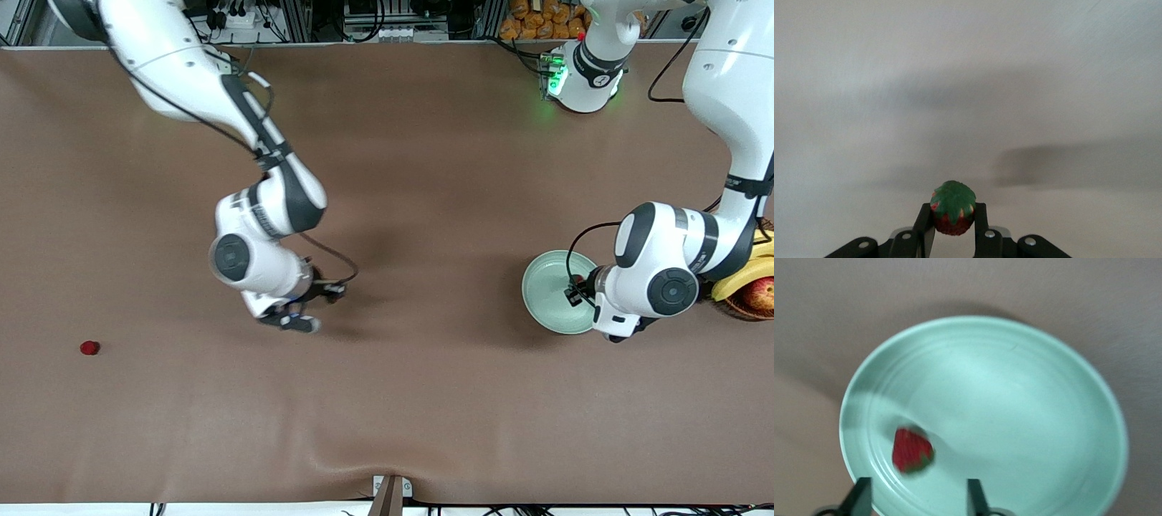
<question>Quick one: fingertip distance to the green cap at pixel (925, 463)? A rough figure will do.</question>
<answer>around 0.05 m</answer>
